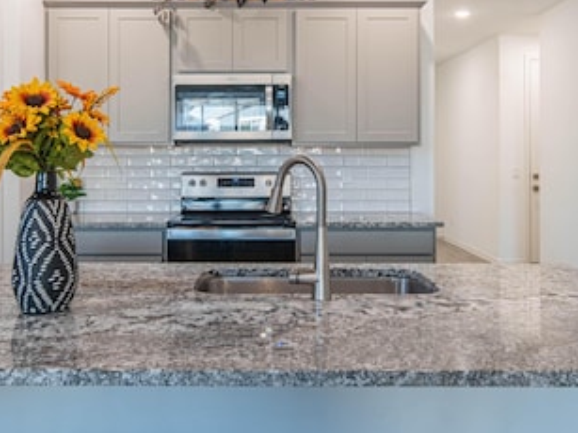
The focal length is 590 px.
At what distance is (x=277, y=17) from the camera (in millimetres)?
3421

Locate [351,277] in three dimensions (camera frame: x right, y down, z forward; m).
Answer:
(0.18, 0.18, 1.78)

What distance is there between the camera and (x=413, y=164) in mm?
3897

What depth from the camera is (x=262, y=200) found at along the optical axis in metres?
3.52

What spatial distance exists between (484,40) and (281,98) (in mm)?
4481

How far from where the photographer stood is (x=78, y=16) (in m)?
3.36

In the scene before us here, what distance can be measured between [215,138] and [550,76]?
365 cm

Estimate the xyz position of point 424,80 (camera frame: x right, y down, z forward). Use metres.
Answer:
(0.88, -0.90, 3.85)

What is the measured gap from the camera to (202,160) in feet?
12.4

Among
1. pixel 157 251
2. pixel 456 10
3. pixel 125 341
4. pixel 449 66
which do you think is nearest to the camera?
pixel 125 341

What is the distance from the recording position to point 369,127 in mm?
3550

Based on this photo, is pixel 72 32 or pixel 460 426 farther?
pixel 72 32

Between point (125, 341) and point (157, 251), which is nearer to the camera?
point (125, 341)

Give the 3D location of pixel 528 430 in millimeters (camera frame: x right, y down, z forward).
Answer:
(461, 411, 1207)

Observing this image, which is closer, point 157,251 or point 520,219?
point 157,251

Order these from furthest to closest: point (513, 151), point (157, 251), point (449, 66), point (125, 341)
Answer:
point (449, 66)
point (513, 151)
point (157, 251)
point (125, 341)

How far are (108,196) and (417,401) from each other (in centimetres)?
300

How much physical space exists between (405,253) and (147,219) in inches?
60.6

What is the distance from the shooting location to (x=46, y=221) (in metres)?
1.24

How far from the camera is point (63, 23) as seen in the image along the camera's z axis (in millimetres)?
3356

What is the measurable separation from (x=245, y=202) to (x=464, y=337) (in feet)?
8.12

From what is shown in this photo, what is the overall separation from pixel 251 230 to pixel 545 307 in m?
1.99

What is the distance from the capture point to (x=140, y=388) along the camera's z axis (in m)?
1.16
